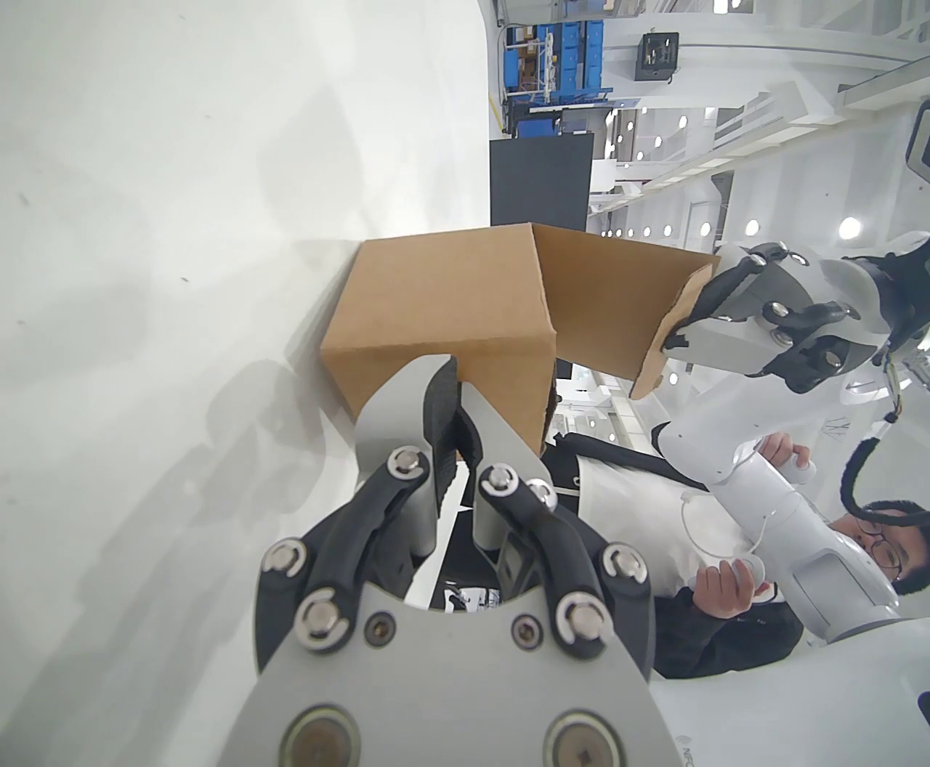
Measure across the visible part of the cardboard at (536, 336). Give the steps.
Physical size ≈ 15.4 cm
Endpoints: (339, 300), (663, 359)
Size in pixels = sqrt((663 - 339)^2 + (359 - 300)^2) = 329 px
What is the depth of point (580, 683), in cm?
5.2
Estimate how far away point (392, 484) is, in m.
0.075
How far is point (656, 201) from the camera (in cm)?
649.9
